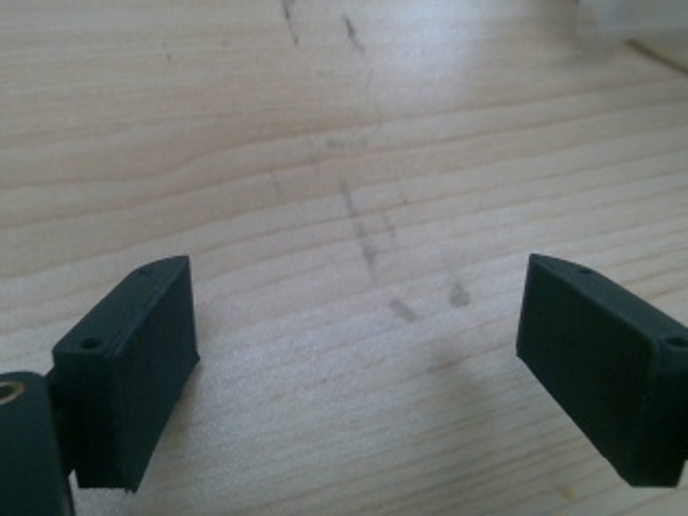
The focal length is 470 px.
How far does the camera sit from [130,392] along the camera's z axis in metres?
0.062

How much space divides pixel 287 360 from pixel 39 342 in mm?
55

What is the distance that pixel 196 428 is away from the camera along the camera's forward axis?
96mm

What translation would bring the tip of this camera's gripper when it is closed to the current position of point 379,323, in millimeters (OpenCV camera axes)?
(7, 10, 2)

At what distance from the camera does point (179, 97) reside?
13.5 centimetres

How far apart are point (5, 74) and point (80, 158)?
0.128 feet

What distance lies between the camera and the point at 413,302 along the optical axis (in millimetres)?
119

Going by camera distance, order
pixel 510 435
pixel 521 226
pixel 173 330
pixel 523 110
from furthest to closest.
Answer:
pixel 523 110
pixel 521 226
pixel 510 435
pixel 173 330

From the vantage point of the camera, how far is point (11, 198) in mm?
110

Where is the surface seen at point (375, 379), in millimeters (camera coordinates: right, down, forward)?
(7, 28, 108)

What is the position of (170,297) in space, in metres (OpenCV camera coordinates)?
(-0.029, 0.007, 0.075)

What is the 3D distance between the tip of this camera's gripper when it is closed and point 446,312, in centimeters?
2.6

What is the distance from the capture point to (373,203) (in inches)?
5.14

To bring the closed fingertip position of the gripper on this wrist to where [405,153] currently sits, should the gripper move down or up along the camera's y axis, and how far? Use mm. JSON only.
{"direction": "up", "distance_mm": 38}

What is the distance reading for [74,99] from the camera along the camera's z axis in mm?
127

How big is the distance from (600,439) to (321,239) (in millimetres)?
73

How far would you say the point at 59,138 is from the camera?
0.120 metres

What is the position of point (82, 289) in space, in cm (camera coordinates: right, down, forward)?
(-6.1, 0.7, 10.4)

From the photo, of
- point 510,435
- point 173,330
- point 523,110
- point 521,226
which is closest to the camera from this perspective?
point 173,330

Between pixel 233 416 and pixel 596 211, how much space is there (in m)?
0.120

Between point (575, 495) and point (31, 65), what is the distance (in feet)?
0.595

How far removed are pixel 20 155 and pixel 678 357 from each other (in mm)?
145

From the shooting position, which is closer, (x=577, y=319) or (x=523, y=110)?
(x=577, y=319)

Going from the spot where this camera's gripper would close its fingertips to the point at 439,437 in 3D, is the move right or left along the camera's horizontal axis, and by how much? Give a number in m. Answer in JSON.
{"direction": "right", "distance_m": 0.019}

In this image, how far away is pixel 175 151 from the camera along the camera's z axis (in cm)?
12.6

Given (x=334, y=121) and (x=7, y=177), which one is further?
(x=334, y=121)
